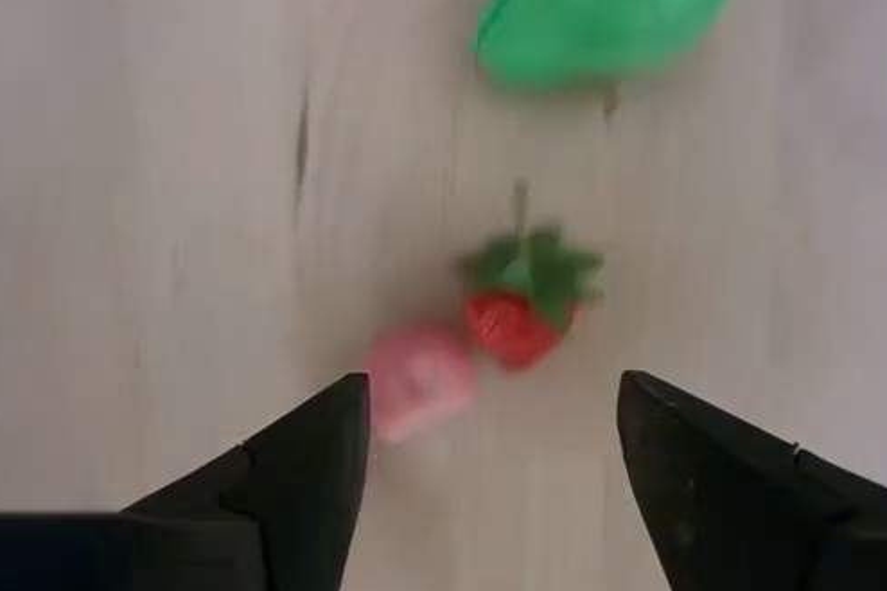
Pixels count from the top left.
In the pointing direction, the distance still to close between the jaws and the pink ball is 4 centimeters.
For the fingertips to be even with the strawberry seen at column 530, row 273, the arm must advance 5 centimeters.
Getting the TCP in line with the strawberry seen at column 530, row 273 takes 2 centimeters to the right and 1 centimeter up.
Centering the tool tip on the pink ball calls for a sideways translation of 1 centimeter to the left.
